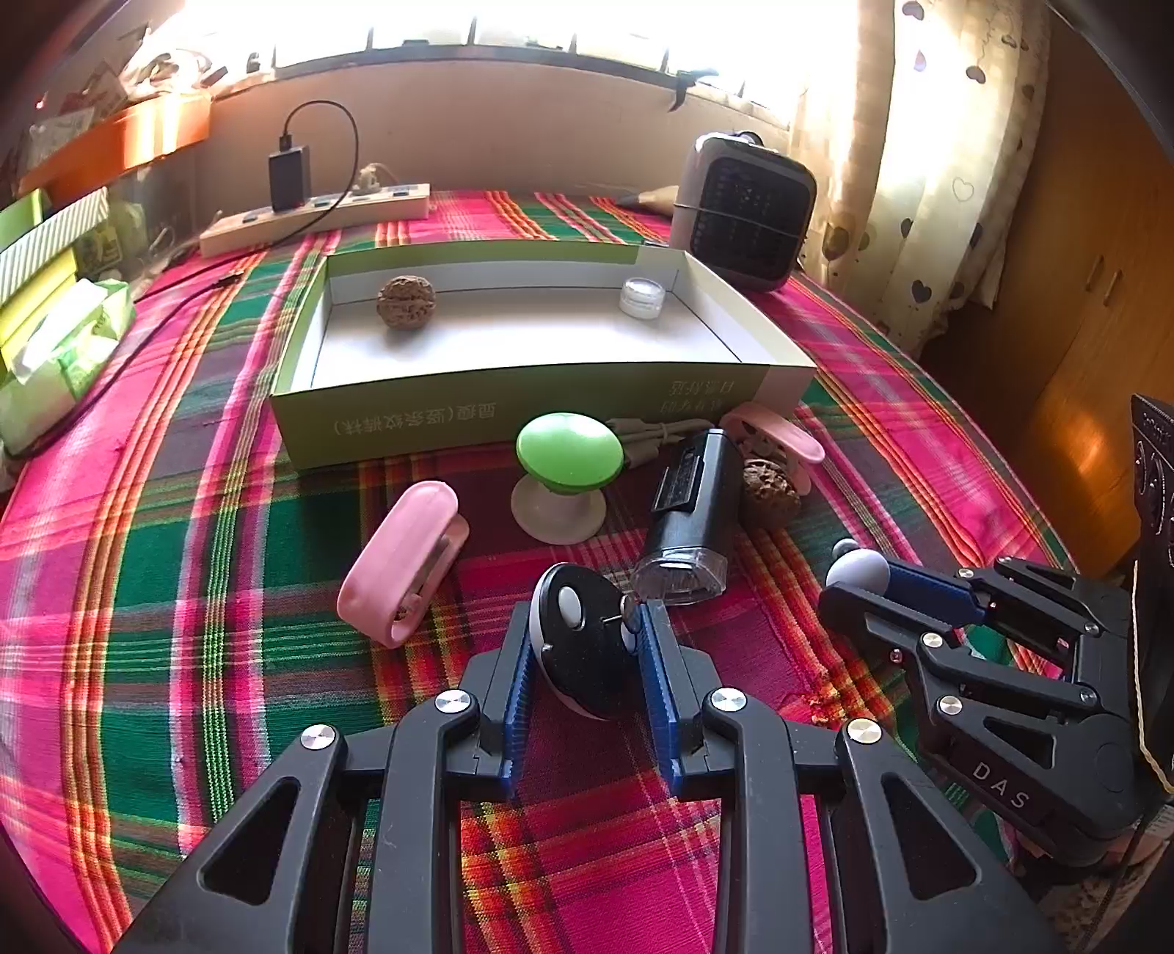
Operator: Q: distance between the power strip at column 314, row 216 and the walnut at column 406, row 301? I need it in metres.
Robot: 0.270 m
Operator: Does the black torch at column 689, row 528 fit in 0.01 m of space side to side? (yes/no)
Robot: no
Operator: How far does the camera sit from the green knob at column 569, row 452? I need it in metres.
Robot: 0.137 m
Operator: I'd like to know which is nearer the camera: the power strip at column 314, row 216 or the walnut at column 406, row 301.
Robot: the walnut
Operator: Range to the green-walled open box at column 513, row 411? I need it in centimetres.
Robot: 16.3 cm
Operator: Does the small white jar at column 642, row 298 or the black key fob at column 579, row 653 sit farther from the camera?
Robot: the small white jar
